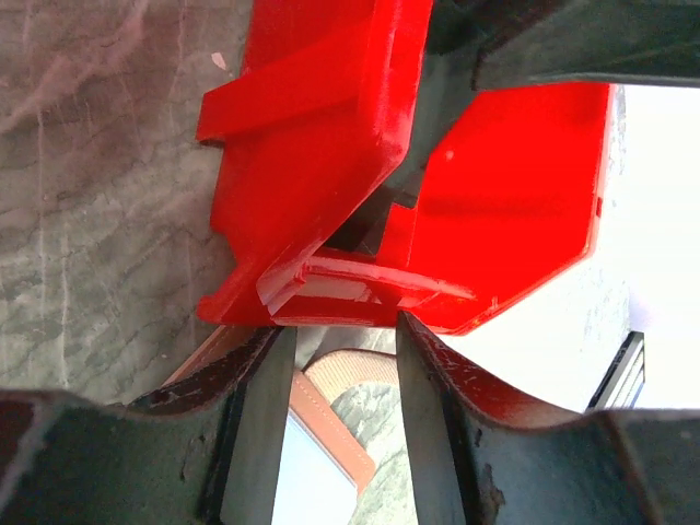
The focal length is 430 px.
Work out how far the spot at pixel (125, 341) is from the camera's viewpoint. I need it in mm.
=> Approximately 120 millimetres.
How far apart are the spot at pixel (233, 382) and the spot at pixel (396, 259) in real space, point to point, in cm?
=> approx 9.3 centimetres
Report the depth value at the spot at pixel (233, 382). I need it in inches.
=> About 3.3 inches from the camera.
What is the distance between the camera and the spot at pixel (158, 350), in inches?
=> Roughly 5.0 inches.
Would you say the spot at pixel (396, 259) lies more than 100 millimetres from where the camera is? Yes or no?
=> yes
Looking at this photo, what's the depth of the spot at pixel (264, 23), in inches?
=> It's about 5.0 inches away.
